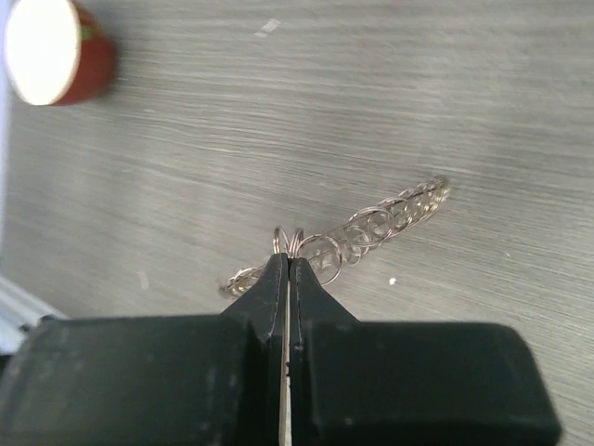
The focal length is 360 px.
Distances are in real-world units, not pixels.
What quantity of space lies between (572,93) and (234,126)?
25.5cm

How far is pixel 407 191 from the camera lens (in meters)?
0.268

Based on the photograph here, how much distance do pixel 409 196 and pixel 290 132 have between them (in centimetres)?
11.4

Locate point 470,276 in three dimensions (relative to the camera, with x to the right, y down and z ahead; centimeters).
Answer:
(12.0, 3.8, 25.3)

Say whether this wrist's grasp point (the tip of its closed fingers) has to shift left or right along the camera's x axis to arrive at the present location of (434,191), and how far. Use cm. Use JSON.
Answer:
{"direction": "right", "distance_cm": 10.0}

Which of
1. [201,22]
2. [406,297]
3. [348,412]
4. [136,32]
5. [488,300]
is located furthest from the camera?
[136,32]

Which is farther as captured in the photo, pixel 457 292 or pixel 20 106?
pixel 20 106

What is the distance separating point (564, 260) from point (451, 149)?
10.0 cm

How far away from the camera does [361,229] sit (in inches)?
11.22

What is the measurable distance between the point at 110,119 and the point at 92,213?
11.7 centimetres

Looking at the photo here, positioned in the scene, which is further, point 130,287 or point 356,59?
point 130,287

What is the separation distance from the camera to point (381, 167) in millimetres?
276

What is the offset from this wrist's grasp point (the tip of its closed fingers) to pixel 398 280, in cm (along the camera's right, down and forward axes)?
(7.9, 2.6, 12.6)

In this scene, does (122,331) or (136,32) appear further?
(136,32)

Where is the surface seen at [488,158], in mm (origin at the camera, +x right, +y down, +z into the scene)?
(128, -43, 243)

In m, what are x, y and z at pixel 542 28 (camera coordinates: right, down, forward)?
(0.153, -0.121, 0.225)

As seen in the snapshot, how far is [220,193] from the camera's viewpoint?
349mm

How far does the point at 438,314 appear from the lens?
0.264 meters

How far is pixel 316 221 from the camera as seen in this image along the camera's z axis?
0.304 m

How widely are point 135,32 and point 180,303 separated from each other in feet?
0.968

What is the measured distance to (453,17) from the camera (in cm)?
24.8

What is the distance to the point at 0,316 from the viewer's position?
0.557 meters

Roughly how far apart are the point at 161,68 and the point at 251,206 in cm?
18.1

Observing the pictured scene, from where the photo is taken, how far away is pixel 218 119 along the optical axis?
345 millimetres

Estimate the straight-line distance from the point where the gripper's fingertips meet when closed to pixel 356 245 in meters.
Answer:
0.147

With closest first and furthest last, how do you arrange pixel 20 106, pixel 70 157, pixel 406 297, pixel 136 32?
pixel 406 297 < pixel 136 32 < pixel 70 157 < pixel 20 106

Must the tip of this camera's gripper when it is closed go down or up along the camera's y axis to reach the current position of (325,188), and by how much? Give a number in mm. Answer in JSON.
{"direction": "up", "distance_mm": 46}
